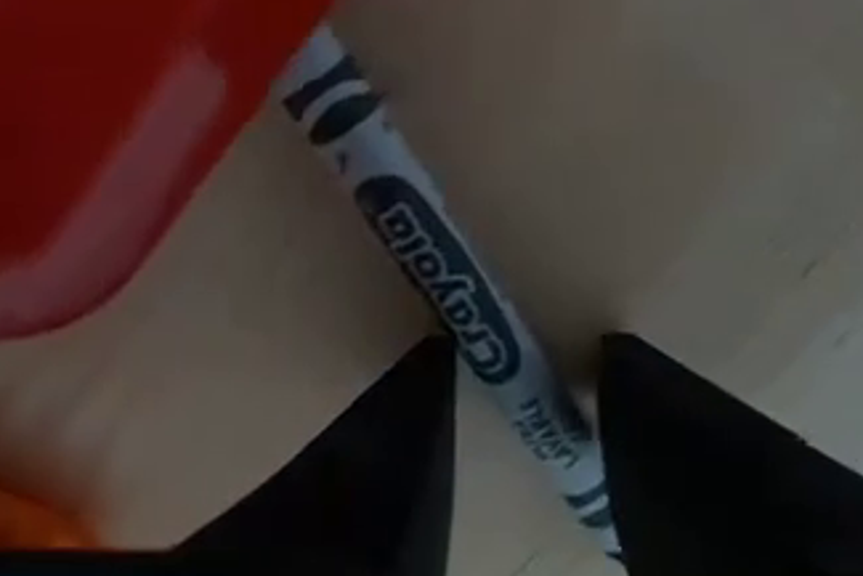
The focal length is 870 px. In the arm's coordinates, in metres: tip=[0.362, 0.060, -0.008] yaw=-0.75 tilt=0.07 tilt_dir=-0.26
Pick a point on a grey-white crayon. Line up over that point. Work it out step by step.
Grey-white crayon: pixel (442, 282)
Going straight down, the gripper lands at: (524, 367)
Error right in the image ≈ -0.010 m
Error up in the image ≈ 0.012 m
Image right, in the arm's axes = (cos(yaw), sin(yaw)) = (cos(-0.75), sin(-0.75)) = (0.732, -0.682)
Image up, in the arm's axes = (-sin(yaw), cos(yaw)) = (0.682, 0.732)
Move = error right × image right + error up × image up = -0.010 × (0.732, -0.682) + 0.012 × (0.682, 0.732) = (0.001, 0.016) m
Target = tip + move = (0.362, 0.060) + (0.001, 0.016) = (0.363, 0.076) m
Length of the move = √(0.001² + 0.016²) = 0.016 m
Lined up to begin with (within 0.02 m)? 0.016 < 0.02, so yes
